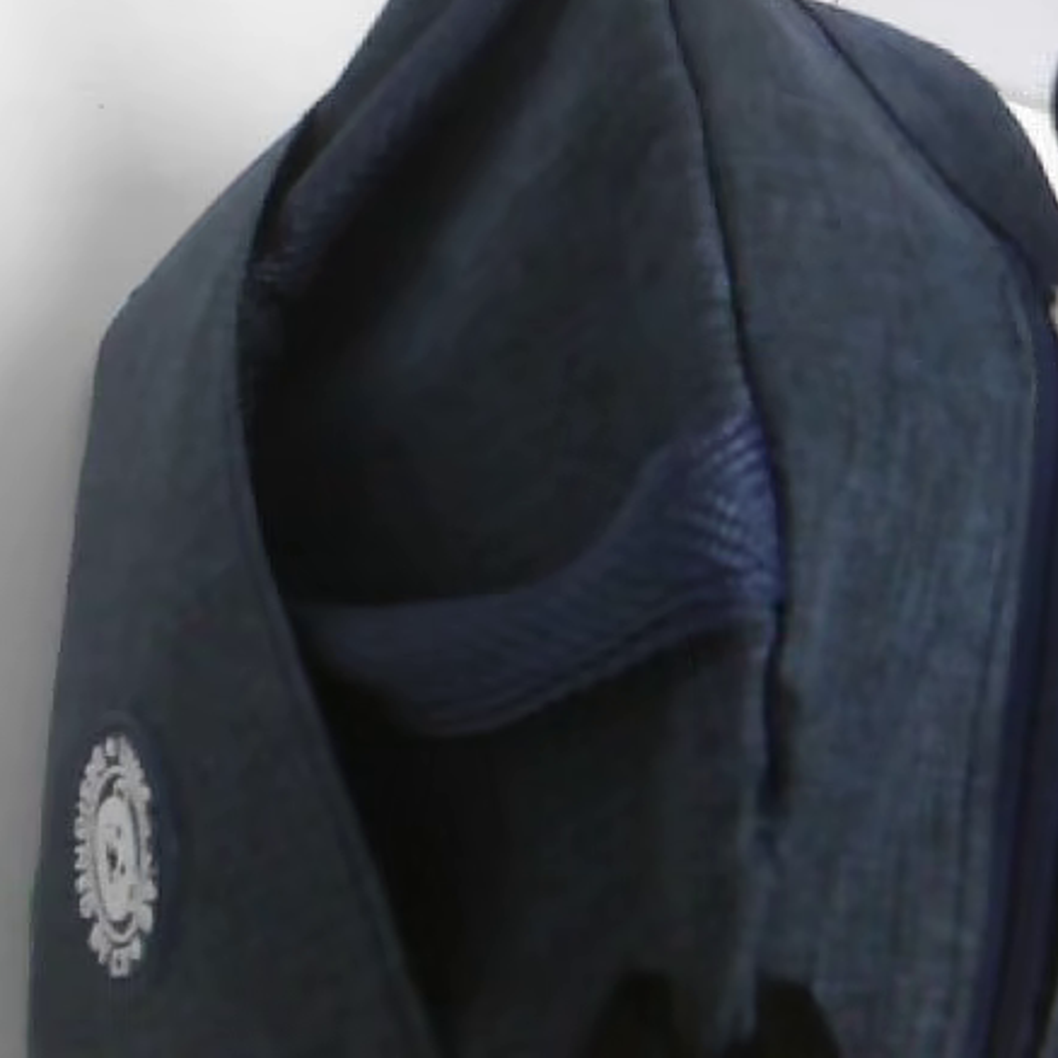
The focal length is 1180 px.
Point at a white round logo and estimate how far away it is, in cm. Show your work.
Position in the image: (117, 865)
Opposite edges: (106, 738), (123, 977)
Size in the image = √((123 − 106)² + (977 − 738)²) = 240 px
Physical size ≈ 3.8 cm
Depth = focal length × physical size ÷ size in the image = 1180 × 3.8 ÷ 240 = 18.7 cm
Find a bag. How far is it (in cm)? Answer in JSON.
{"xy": [643, 621], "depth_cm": 12.9}
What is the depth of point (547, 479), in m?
0.156
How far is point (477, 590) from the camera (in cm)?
16.0
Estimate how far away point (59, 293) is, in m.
0.301
